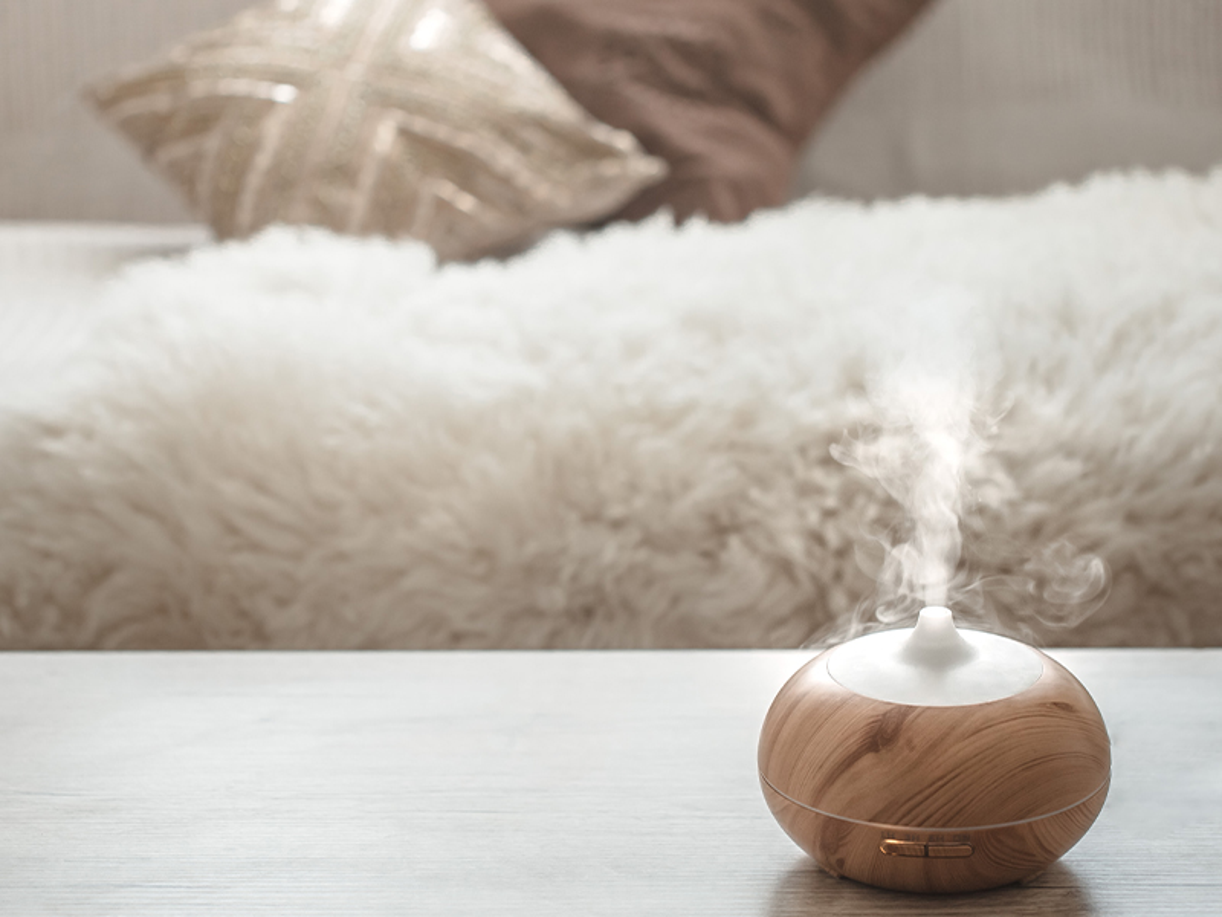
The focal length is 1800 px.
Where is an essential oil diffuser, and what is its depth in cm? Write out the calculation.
Position in the image: (934, 758)
Edge pixels: (759, 755), (1108, 761)
Span in pixels = sqrt((1108 - 759)^2 + (761 - 755)^2) = 349 px
Physical span: about 16.3 cm
Depth = focal length * physical span / span in pixels = 1800 * 16.3 / 349 = 84.1 cm
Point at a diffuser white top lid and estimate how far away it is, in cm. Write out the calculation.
Position in the image: (935, 664)
Edge pixels: (828, 662), (1042, 665)
Span in pixels = sqrt((1042 - 828)^2 + (665 - 662)^2) = 214 px
Physical span: about 10.3 cm
Depth = focal length * physical span / span in pixels = 1800 * 10.3 / 214 = 86.6 cm
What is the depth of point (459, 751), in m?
1.00
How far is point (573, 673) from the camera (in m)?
1.11
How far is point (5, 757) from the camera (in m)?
1.01
